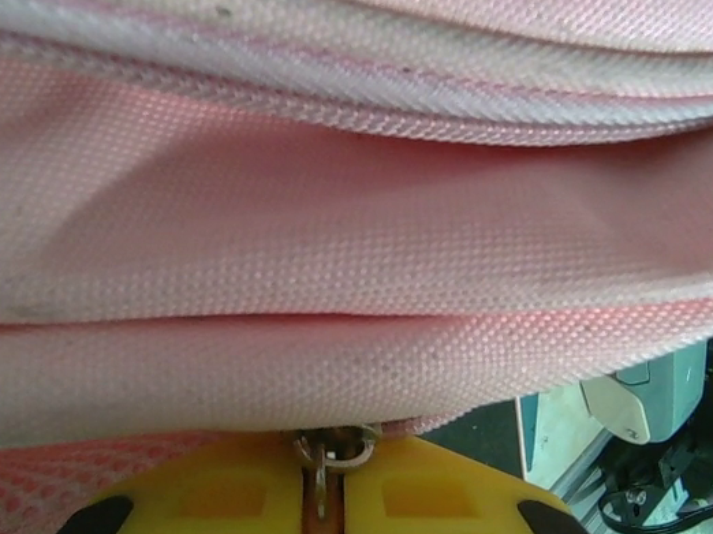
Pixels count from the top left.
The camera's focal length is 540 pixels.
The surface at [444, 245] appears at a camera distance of 6.9 centimetres.
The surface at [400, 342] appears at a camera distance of 6.9 centimetres.
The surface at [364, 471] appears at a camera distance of 7.2 centimetres.
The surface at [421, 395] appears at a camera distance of 7.0 centimetres.
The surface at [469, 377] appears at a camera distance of 7.0 centimetres.
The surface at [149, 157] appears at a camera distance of 7.0 centimetres.
